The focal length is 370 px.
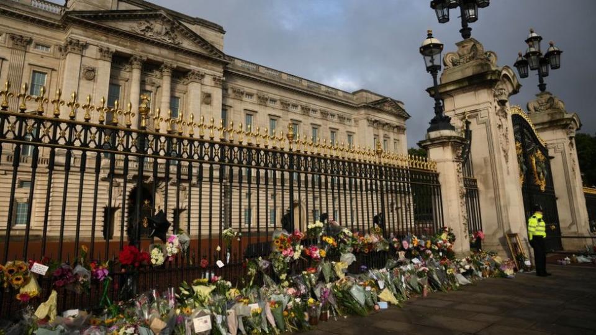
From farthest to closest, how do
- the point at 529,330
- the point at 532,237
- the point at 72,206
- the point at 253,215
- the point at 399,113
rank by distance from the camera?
1. the point at 399,113
2. the point at 253,215
3. the point at 72,206
4. the point at 532,237
5. the point at 529,330

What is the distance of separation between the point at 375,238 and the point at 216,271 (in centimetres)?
299

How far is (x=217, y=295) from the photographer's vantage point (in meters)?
4.64

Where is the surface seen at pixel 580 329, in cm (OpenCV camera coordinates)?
(327, 187, 424)

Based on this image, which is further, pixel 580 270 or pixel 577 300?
pixel 580 270

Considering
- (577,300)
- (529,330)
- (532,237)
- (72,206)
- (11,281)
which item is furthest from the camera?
(72,206)

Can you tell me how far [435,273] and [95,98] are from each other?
25637mm

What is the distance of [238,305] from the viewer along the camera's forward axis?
420 centimetres

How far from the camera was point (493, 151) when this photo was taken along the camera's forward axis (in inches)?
370

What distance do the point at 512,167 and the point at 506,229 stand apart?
1.72 m

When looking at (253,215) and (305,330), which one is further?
(253,215)

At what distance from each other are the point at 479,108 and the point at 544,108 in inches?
268

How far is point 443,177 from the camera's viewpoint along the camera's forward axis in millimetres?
8859

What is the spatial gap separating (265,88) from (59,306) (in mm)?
34538

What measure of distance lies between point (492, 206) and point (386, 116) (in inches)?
1639

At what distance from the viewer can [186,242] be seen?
16.1ft

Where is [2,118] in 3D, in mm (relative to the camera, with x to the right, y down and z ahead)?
(-3246, -543, 4031)

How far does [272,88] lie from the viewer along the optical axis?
3922 cm

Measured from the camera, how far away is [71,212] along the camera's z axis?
66.8ft

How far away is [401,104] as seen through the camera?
53.9 meters

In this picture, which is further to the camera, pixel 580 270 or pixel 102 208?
pixel 102 208

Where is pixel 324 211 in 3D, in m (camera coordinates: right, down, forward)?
(1.91, 3.22, 26.56)

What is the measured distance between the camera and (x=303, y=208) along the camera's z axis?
101 ft
